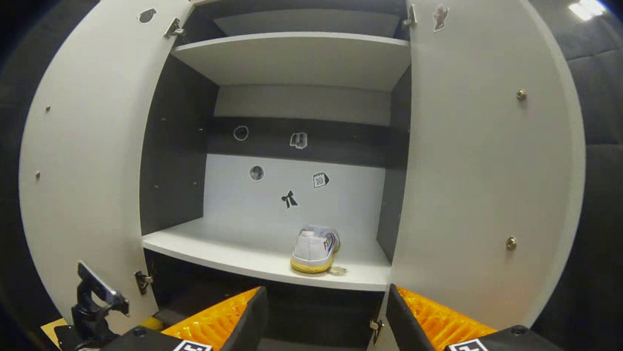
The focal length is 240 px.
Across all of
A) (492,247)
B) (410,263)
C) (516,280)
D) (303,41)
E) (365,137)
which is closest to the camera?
(516,280)

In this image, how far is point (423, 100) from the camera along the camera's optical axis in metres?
0.269

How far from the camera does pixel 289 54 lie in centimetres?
44.1

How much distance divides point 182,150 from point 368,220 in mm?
506

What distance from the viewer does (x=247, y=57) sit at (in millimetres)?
452

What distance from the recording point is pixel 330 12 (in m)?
0.452

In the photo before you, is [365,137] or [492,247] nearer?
[492,247]

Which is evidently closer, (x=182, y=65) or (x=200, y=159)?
(x=182, y=65)

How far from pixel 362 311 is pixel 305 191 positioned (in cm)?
36.6

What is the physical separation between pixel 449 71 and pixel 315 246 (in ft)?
1.067

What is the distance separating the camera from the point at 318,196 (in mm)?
604

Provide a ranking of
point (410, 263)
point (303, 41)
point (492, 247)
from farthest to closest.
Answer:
point (303, 41) → point (410, 263) → point (492, 247)

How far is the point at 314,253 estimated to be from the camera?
0.354 m

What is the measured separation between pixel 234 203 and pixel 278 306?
12.79 inches

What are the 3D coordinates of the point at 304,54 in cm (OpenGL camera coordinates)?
(-1.8, 28.5, -43.9)

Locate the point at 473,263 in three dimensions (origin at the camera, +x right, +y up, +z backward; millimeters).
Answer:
(108, -66, -123)

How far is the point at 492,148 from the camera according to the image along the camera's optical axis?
0.123 metres

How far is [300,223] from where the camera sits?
607mm

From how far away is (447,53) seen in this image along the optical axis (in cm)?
19.0

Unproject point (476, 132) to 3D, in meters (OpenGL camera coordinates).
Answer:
(0.122, 0.039, -0.145)

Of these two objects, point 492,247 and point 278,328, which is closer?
point 492,247

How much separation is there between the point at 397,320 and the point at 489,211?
0.096m

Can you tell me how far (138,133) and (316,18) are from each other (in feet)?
1.645
